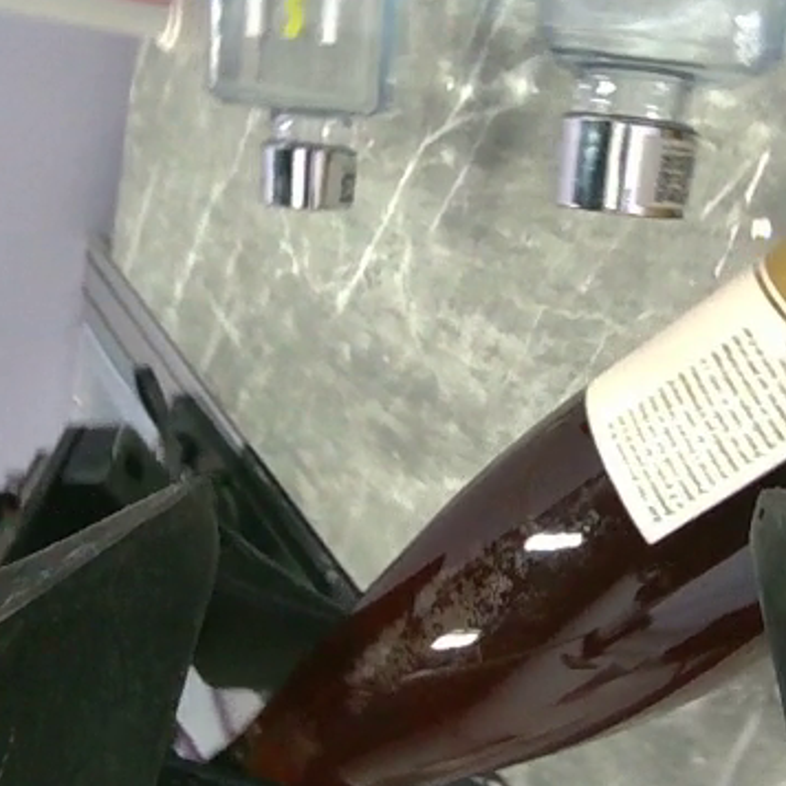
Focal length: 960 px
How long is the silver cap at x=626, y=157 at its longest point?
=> 30 mm
